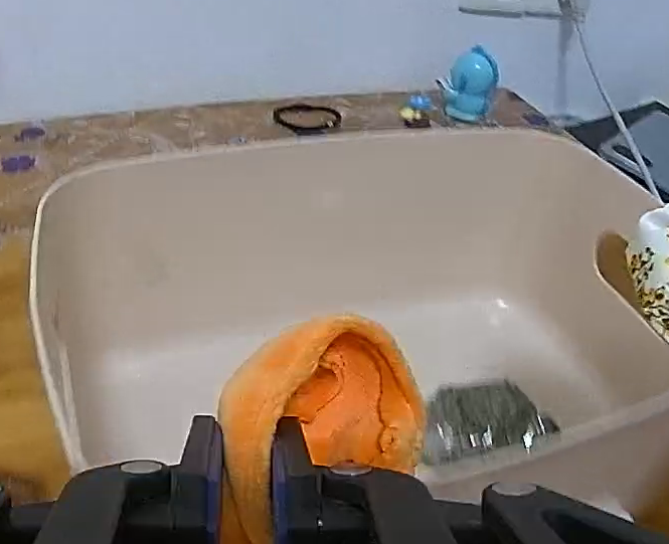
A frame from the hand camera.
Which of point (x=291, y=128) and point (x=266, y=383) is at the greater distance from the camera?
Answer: point (x=291, y=128)
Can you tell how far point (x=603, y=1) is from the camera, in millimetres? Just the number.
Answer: 797
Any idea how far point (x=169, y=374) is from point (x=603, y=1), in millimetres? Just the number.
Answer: 682
